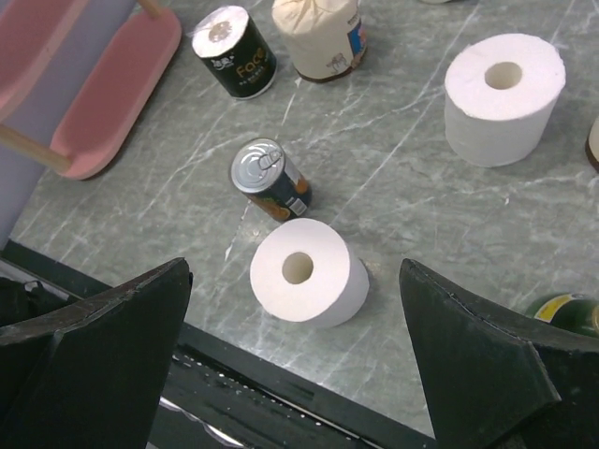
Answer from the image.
Tearing strips off a print of this image starting at its bottom, which of the green bottle at column 573, row 312 or the white paper towel roll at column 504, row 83 is torn away first?
the green bottle
Suppose the green bottle at column 573, row 312 gets bumped leftward in the photo. Does that move it toward the centre?
yes
If an object at the centre and the green bottle at column 573, row 312 were listed from left to right, would the green bottle at column 573, row 312 be listed before or after the centre object?
after
From the viewpoint of someone looking back toward the camera, is the white paper towel roll on their right or left?
left
If the items were numbered upward starting from the bottom of the picture, which of the green bottle at column 573, row 312 or the white paper towel roll gets the smaller number?
the green bottle
